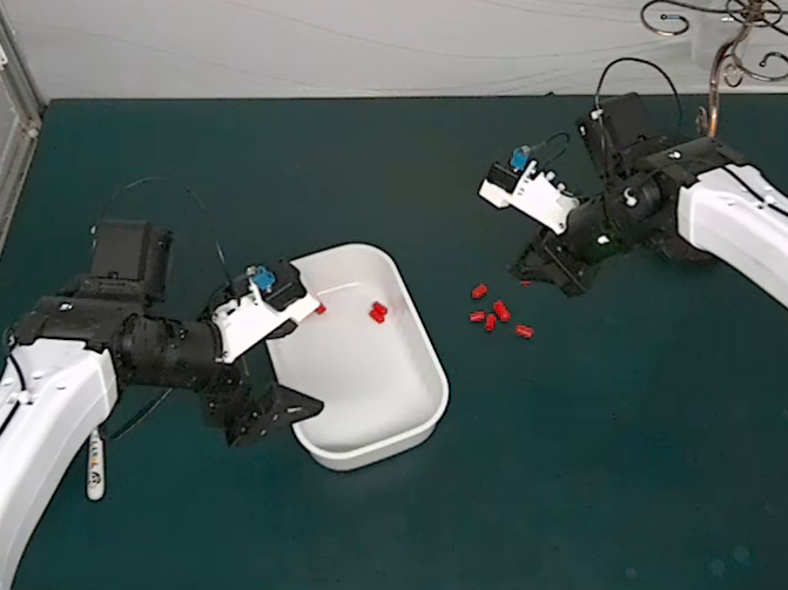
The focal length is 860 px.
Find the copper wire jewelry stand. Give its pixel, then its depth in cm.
(755, 18), 88.0 cm
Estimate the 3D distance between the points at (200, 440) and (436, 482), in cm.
29.0
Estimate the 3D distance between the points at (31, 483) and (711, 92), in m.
0.80
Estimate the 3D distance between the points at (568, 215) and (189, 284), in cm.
36.1
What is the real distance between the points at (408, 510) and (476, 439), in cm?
10.2
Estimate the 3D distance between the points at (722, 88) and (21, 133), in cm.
96.6
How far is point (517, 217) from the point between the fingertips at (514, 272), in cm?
9.9
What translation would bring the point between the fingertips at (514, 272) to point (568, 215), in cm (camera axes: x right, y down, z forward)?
4.3, -6.4, -8.0
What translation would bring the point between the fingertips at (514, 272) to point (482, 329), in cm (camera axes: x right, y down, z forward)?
-2.7, 7.6, 9.3
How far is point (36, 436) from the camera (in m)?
0.51
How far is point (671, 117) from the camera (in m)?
0.79
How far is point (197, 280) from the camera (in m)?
0.72
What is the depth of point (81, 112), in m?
1.24
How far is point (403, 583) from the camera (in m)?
0.83
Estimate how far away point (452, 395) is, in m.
0.88
